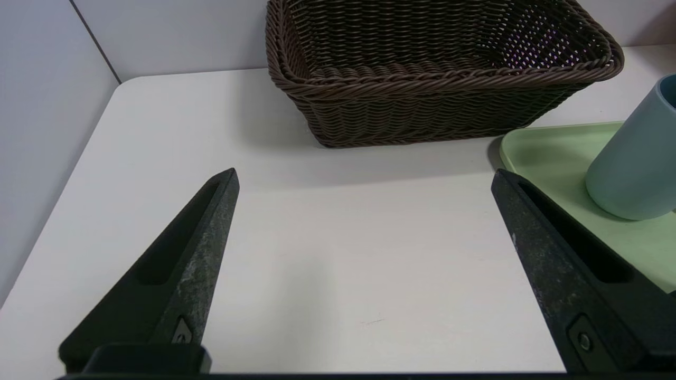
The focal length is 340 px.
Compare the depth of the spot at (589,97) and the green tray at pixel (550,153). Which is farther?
the spot at (589,97)
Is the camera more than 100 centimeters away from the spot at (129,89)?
no
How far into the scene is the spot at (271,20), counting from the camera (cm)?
around 30.9 centimeters
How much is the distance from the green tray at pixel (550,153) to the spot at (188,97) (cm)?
around 40.2 centimeters
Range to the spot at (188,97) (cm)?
around 40.6 centimeters
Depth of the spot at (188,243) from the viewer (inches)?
around 3.3 inches
